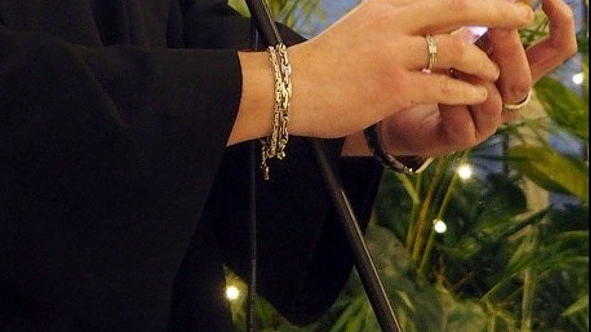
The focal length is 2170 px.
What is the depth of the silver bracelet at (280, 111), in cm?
150.0
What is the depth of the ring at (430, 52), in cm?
146.0
